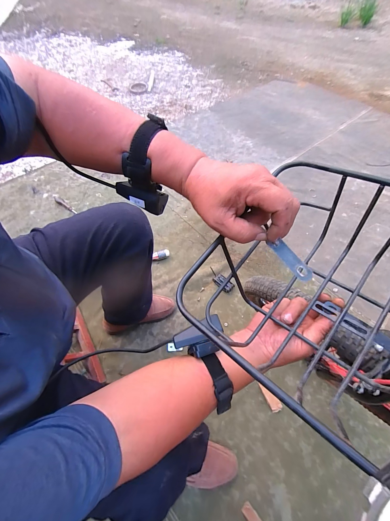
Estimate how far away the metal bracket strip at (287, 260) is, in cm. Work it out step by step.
Opposite edges: (268, 241), (307, 281)
True span ≈ 6.1 cm
Span in pixels = √((307 − 268)² + (281 − 241)²) = 56 px
Focal length ≈ 230 px
Depth = focal length × true span ÷ span in pixels = 230 × 6.1 ÷ 56 = 25.1 cm
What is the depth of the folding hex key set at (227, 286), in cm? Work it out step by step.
Opposite edges: (214, 276), (231, 290)
True span ≈ 9.2 cm
Span in pixels = √((231 − 214)² + (290 − 276)²) = 22 px
Depth = focal length × true span ÷ span in pixels = 230 × 9.2 ÷ 22 = 96.2 cm
